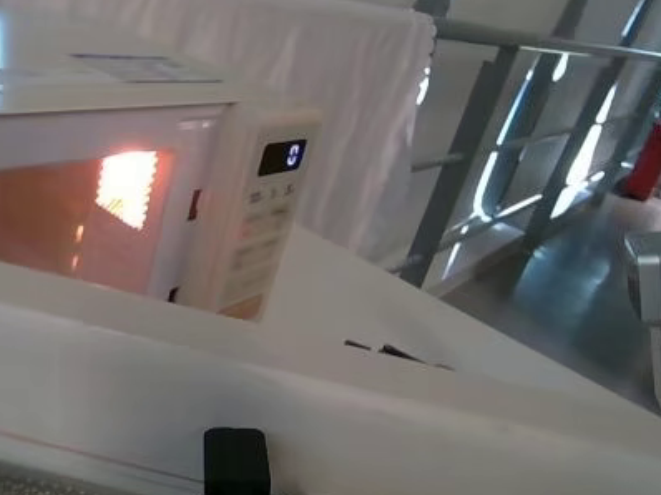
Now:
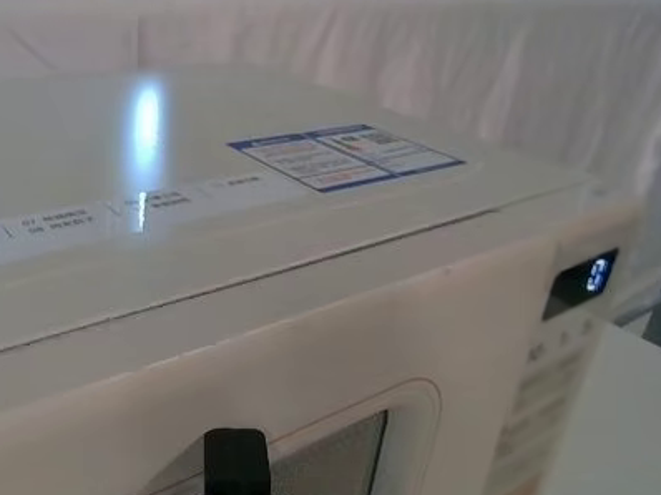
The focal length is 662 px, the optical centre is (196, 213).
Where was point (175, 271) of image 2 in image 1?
[41, 100]
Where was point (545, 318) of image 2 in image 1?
[260, 174]
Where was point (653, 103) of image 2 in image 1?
[396, 99]
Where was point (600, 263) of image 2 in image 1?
[295, 147]
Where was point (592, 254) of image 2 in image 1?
[289, 139]
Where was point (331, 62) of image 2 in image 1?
[147, 27]
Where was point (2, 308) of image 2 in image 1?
out of view
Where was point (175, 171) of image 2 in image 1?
[34, 63]
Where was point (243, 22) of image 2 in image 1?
out of view
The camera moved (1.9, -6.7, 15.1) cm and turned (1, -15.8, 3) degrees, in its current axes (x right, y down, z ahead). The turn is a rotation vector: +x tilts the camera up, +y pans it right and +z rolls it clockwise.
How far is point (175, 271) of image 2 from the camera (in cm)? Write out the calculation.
In image 1: (41, 100)
Lens distortion: small
With the camera's turn undone = (41, 100) rotated by (-1, 15.8, -3) degrees = (221, 118)
Disparity in y = 118 - 271 = -153 px
Pixels from centre = 118 - 213 = -95 px
Depth = (focal length × move down - pixels from centre × move ahead) / disparity = (662 × (-6.7) - (-95) × 15.1) / (-153) = (-4435.4 - (-1434.5)) / (-153) = -3000.9 / (-153) = 19.6 cm
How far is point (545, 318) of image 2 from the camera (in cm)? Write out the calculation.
In image 1: (260, 174)
Lens distortion: small
With the camera's turn undone = (260, 174) rotated by (-1, 15.8, -3) degrees = (452, 175)
Disparity in y = 175 - 318 = -143 px
Pixels from centre = 175 - 213 = -38 px
Depth = (focal length × move down - pixels from centre × move ahead) / disparity = (662 × (-6.7) - (-38) × 15.1) / (-143) = (-4435.4 - (-573.8)) / (-143) = -3861.6 / (-143) = 27.0 cm
